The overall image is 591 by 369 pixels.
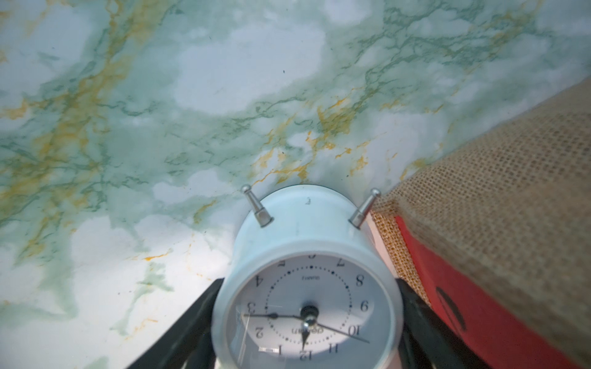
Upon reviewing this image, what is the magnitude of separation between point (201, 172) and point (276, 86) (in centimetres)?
6.2

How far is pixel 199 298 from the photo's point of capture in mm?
81

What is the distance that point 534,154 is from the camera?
0.271ft

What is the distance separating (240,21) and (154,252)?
131mm

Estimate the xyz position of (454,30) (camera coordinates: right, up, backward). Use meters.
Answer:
(0.086, 0.077, -0.119)

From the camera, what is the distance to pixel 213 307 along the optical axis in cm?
7.9

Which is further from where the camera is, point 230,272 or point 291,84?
point 291,84

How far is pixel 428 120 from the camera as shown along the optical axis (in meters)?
0.125

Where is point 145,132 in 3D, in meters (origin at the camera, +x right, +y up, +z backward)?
(-0.086, 0.021, -0.111)

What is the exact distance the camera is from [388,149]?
0.126 metres

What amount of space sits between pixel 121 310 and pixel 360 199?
0.521 feet

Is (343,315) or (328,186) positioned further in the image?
(328,186)

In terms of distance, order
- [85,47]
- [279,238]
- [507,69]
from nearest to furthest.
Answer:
[279,238] < [85,47] < [507,69]

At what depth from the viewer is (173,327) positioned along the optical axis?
0.067 meters

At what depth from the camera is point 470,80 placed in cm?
12.4

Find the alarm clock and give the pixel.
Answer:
(307, 223)

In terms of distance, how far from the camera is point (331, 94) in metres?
0.117

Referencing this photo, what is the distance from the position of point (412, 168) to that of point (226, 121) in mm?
113
